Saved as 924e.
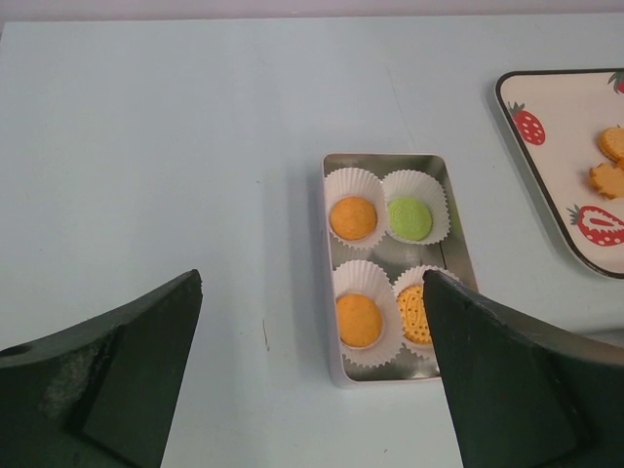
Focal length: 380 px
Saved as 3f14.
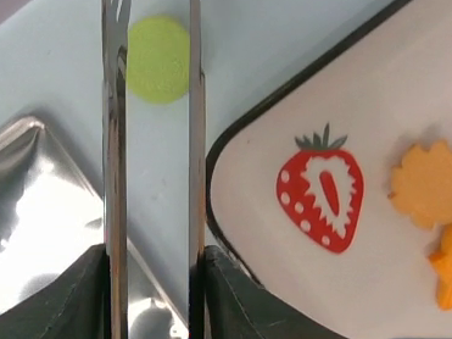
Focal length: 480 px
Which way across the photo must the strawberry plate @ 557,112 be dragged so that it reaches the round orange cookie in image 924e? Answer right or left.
Left

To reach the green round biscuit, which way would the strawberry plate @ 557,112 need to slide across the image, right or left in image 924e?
Left

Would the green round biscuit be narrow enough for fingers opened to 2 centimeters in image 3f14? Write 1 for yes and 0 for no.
0

